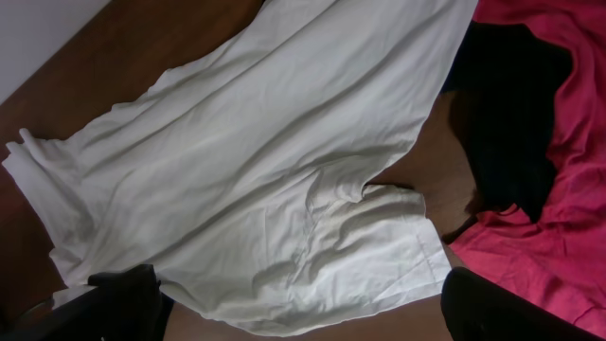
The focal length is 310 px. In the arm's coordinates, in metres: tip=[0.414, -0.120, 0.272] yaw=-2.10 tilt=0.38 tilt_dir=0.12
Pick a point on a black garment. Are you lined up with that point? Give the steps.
Black garment: pixel (512, 67)
Where the gripper would land: (357, 170)
Offset right in the picture: about 0.144 m
Offset up in the picture: about 0.108 m
Picture right, in the arm's axes = (cos(yaw), sin(yaw)) = (cos(-2.10), sin(-2.10)) = (-0.505, -0.863)
Picture up, in the arm's axes = (-sin(yaw), cos(yaw)) = (0.863, -0.505)
Move = offset right * picture right + offset up * picture up = 0.144 * (-0.505, -0.863) + 0.108 * (0.863, -0.505) = (0.020, -0.179) m
Target = tip + move = (0.414, -0.120) + (0.020, -0.179) = (0.434, -0.299) m
Length of the move = sqrt(0.020^2 + (-0.179)^2) = 0.180 m
Lined up (within 0.02 m)? 0.180 >= 0.02, so no
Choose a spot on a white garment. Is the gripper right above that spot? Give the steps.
White garment: pixel (203, 185)
Where the gripper would land: (357, 170)
Offset right in the picture: about -0.205 m
Offset up in the picture: about -0.027 m
Picture right, in the arm's axes = (cos(yaw), sin(yaw)) = (cos(-2.10), sin(-2.10)) = (-0.505, -0.863)
Picture up, in the arm's axes = (-sin(yaw), cos(yaw)) = (0.863, -0.505)
Move = offset right * picture right + offset up * picture up = -0.205 * (-0.505, -0.863) + (-0.027) * (0.863, -0.505) = (0.080, 0.191) m
Target = tip + move = (0.414, -0.120) + (0.080, 0.191) = (0.494, 0.071) m
Length of the move = sqrt(0.080^2 + 0.191^2) = 0.207 m
Lined up (within 0.02 m)? 0.207 >= 0.02, so no
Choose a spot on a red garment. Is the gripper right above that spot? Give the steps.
Red garment: pixel (542, 259)
Where the gripper would land: (357, 170)
Offset right in the picture: about 0.187 m
Offset up in the picture: about -0.078 m
Picture right, in the arm's axes = (cos(yaw), sin(yaw)) = (cos(-2.10), sin(-2.10)) = (-0.505, -0.863)
Picture up, in the arm's axes = (-sin(yaw), cos(yaw)) = (0.863, -0.505)
Move = offset right * picture right + offset up * picture up = 0.187 * (-0.505, -0.863) + (-0.078) * (0.863, -0.505) = (-0.162, -0.122) m
Target = tip + move = (0.414, -0.120) + (-0.162, -0.122) = (0.252, -0.242) m
Length of the move = sqrt((-0.162)^2 + (-0.122)^2) = 0.203 m
Lined up (within 0.02 m)? 0.203 >= 0.02, so no
